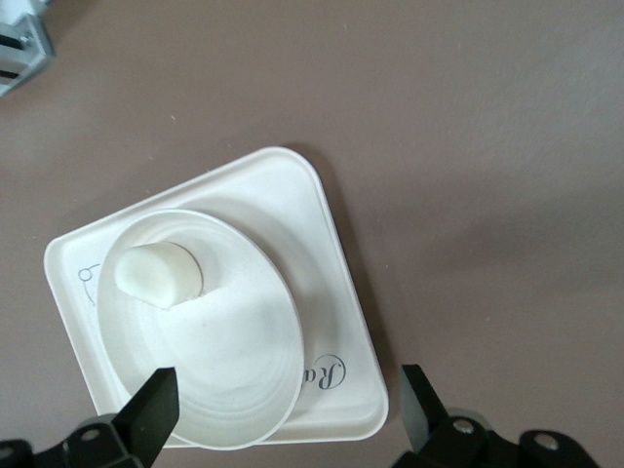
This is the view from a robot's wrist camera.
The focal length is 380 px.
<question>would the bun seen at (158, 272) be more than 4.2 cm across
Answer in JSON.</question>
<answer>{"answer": true}</answer>
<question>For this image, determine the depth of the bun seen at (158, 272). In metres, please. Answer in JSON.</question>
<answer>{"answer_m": 0.292}</answer>
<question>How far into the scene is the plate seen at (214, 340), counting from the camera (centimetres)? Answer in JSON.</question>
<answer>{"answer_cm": 32.3}</answer>
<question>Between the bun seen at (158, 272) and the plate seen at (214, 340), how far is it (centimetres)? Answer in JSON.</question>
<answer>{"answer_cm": 7.7}</answer>
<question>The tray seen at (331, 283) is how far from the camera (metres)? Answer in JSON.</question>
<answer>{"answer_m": 0.273}</answer>
